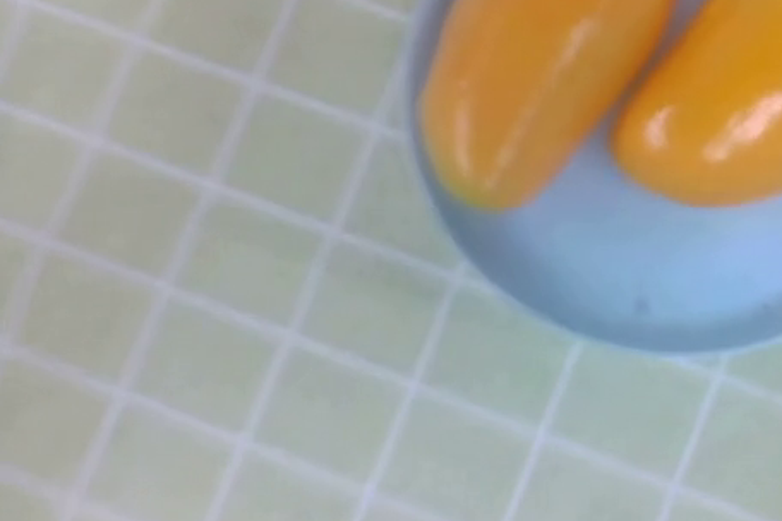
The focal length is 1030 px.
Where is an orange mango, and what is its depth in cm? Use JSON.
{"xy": [546, 38], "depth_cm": 31.3}
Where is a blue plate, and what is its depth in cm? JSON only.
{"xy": [626, 268], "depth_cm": 35.5}
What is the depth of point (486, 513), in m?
0.348
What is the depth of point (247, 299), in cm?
36.0
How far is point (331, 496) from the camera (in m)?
0.352
